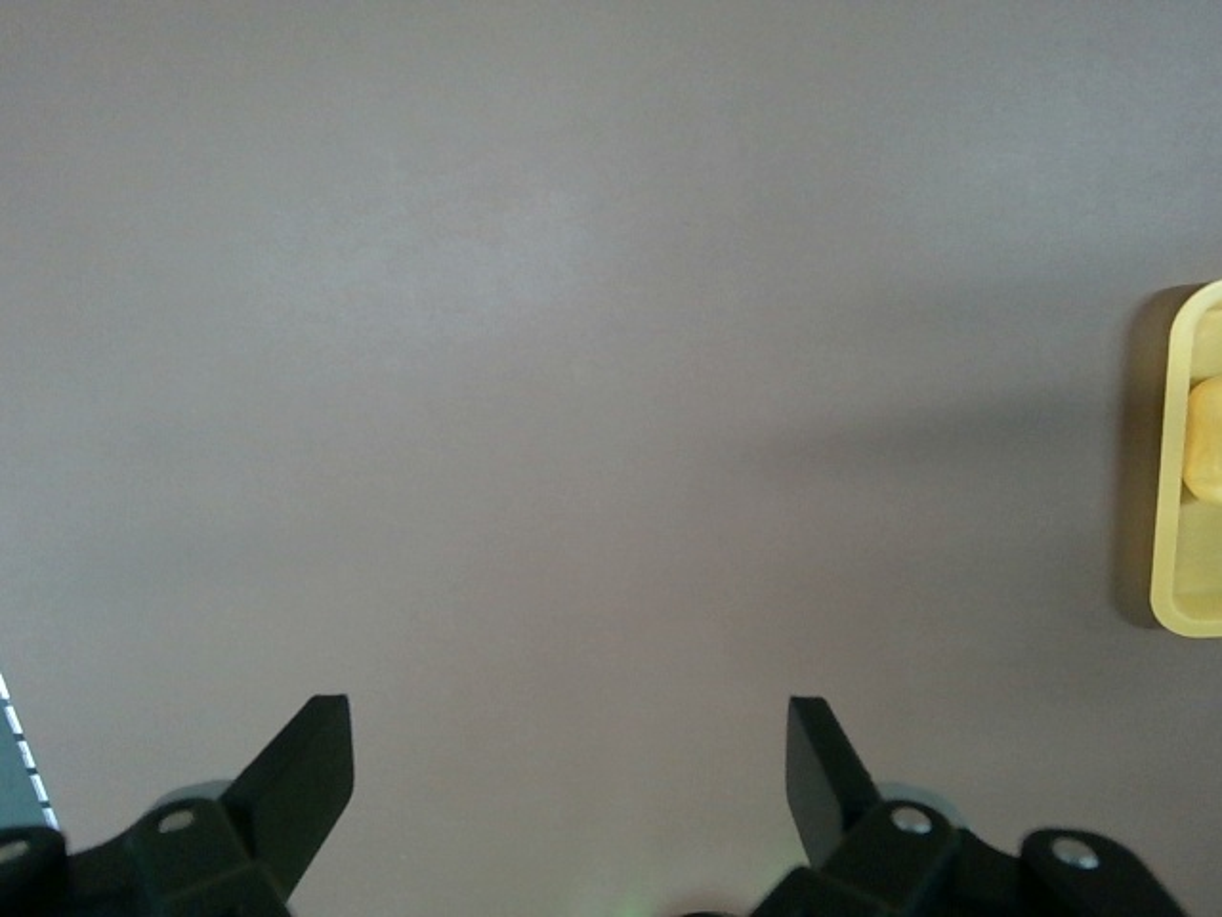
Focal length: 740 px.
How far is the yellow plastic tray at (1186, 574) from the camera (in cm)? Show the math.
Actual size: about 24.9 cm
Edges: (1186, 300), (1186, 635)
Size in the image = 635 - 300 = 335 px
Depth = focal length * actual size / size in the image = 740 * 24.9 / 335 = 55.0 cm
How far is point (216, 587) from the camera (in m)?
0.676
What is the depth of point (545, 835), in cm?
69.8
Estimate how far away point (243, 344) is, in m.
0.614
